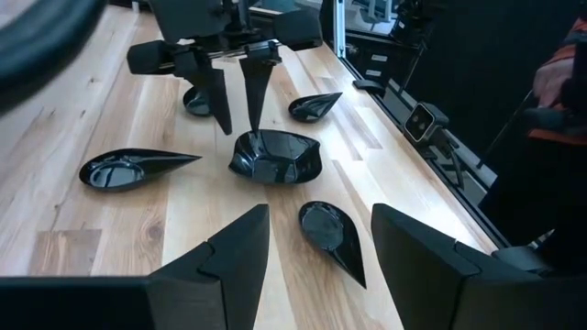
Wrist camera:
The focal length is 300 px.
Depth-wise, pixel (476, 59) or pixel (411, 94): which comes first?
Pixel (476, 59).
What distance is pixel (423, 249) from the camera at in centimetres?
Approx. 7.2 centimetres.
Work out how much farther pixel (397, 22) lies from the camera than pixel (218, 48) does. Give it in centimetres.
Approx. 52.8 centimetres.
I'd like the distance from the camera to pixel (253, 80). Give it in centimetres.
Approx. 28.2 centimetres.
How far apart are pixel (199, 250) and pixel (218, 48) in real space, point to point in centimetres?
Approx. 25.0 centimetres.
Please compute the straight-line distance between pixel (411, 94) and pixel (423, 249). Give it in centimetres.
Approx. 320.5 centimetres.
